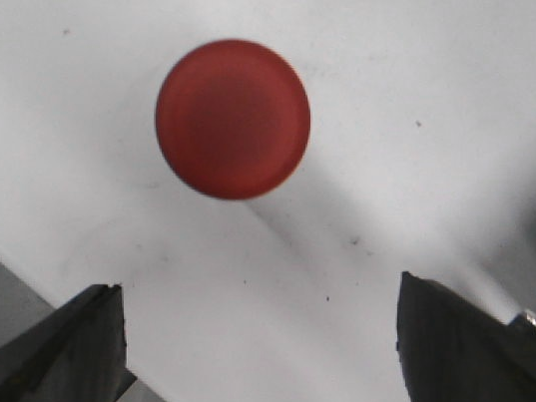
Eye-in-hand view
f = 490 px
Query: Could you tell me whether the red button would fit into a gap 0.054 m wide?
Result: yes
Query: Range to the red button?
Result: The depth is 0.121 m.
